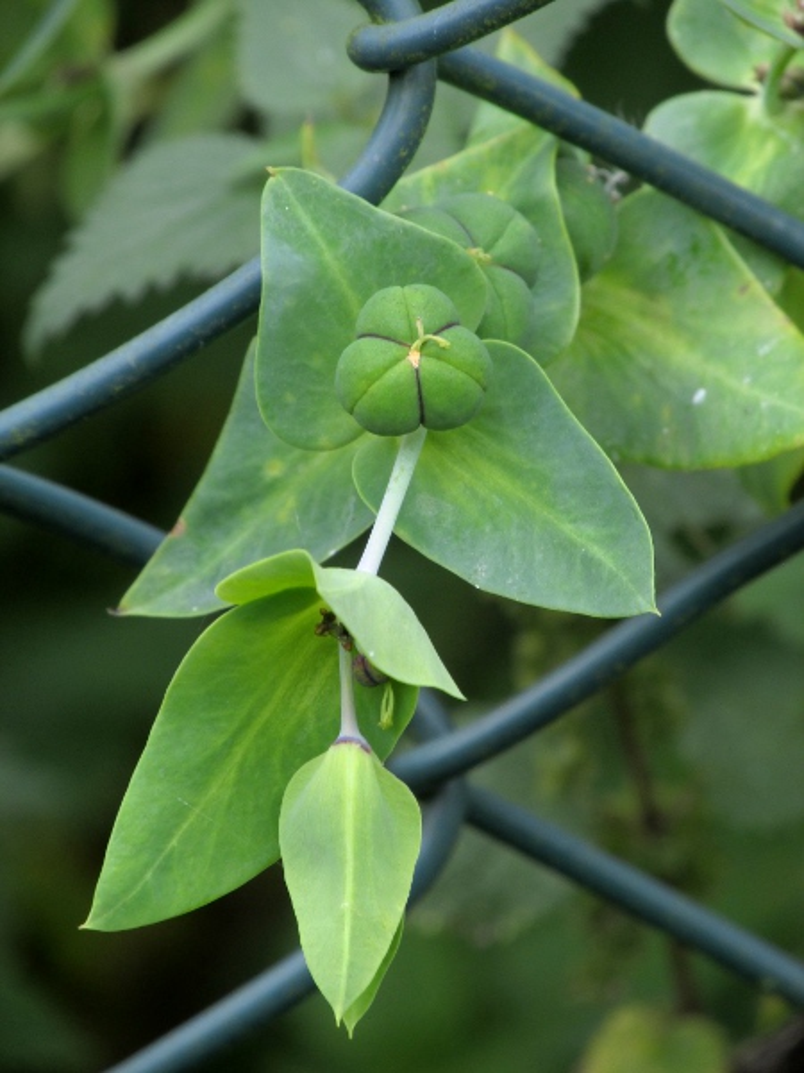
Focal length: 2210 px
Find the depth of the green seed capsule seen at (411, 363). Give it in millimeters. 187 millimeters or so.
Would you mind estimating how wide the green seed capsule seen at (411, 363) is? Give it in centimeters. 1.3 centimeters
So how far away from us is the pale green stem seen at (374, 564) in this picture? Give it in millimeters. About 180 millimeters from the camera.
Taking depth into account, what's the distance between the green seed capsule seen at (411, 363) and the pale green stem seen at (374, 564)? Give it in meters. Roughly 0.018 meters.
